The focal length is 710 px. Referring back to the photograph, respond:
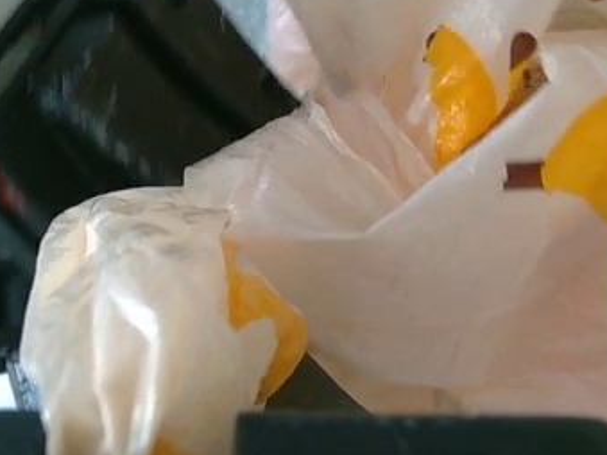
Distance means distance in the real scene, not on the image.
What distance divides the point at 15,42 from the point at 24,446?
0.122 meters

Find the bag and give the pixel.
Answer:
[486,258]

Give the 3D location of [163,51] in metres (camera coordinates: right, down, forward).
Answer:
(-0.029, -0.036, 0.142)

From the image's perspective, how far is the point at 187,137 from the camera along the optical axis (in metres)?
0.143

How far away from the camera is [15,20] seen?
0.137m

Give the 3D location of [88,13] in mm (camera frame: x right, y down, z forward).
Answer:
(-43, -43, 138)

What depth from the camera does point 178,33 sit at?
0.143 m

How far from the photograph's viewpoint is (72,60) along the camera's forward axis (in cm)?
12.6

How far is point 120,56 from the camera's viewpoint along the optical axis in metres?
0.132

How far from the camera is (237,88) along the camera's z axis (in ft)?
0.503

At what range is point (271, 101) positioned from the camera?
0.160 m

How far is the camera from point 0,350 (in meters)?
0.466
